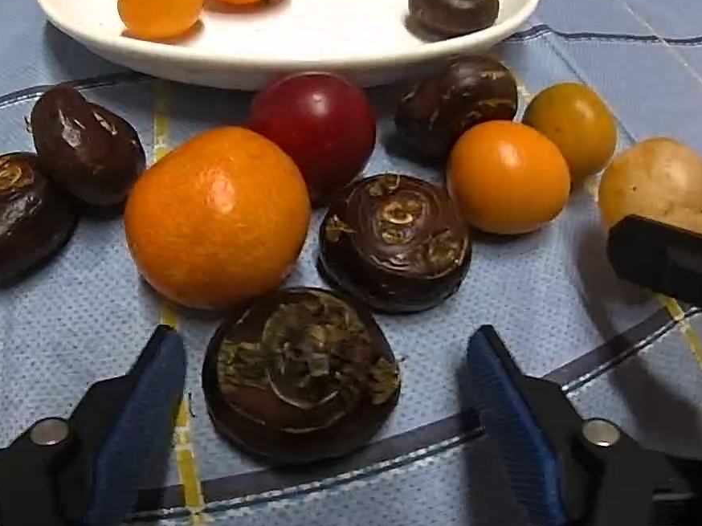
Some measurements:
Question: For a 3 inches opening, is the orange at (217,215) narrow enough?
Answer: Yes.

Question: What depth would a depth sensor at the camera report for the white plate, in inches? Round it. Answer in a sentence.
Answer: I'd say 9 inches.

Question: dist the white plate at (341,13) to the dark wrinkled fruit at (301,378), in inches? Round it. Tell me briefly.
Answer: Best guess: 7 inches.

